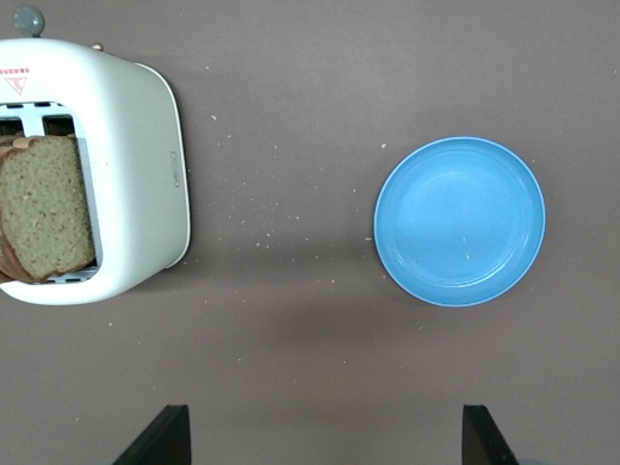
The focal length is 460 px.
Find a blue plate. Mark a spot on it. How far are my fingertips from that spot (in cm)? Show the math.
Where the fingertips would meet: at (328, 414), depth ~ 16.4 cm
Blue plate: at (460, 216), depth ~ 54.7 cm
Ahead = object depth - fingertip depth = 54.7 - 16.4 = 38.3 cm
Right of the fingertips ~ 13.3 cm
Down from the fingertips ~ -9.0 cm
Straight-line distance = sqrt(ahead**2 + right**2 + down**2) = sqrt(38.3**2 + 13.3**2 + (-9.0)**2) = 41.5 cm
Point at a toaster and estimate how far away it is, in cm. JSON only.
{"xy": [38, 86], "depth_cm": 36.3}
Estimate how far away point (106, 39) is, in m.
0.507
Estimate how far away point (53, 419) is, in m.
0.596
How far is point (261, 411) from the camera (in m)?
0.599
